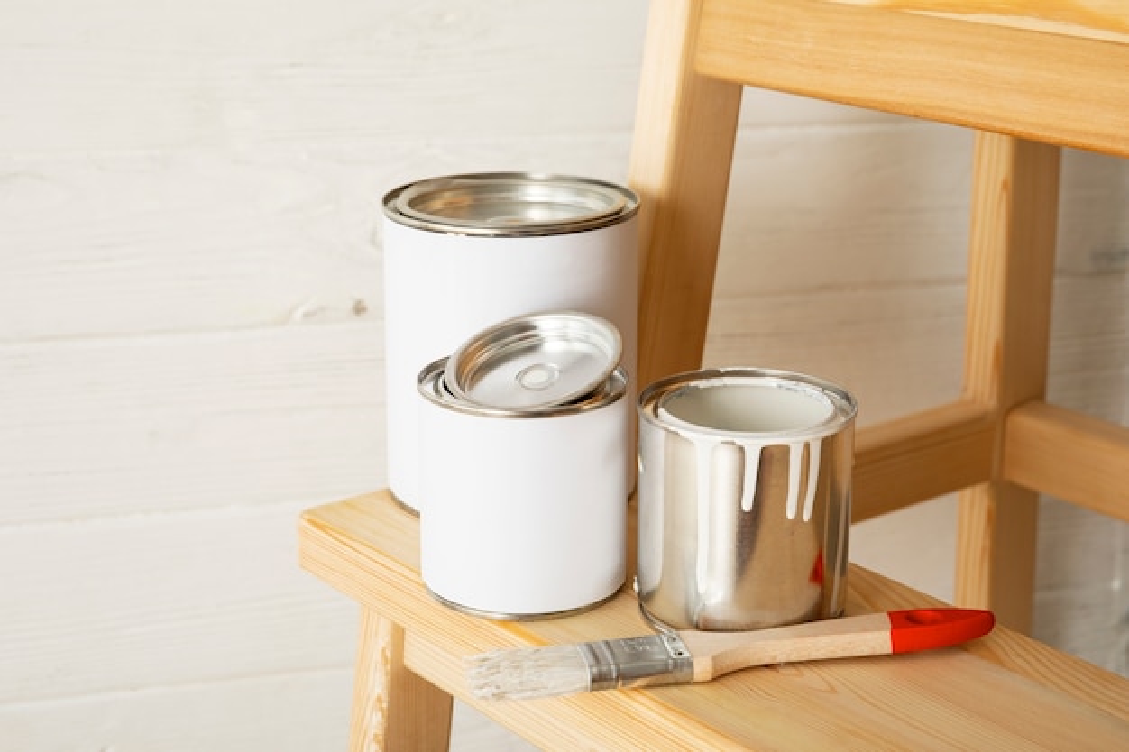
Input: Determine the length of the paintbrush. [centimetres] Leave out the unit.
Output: 23.5
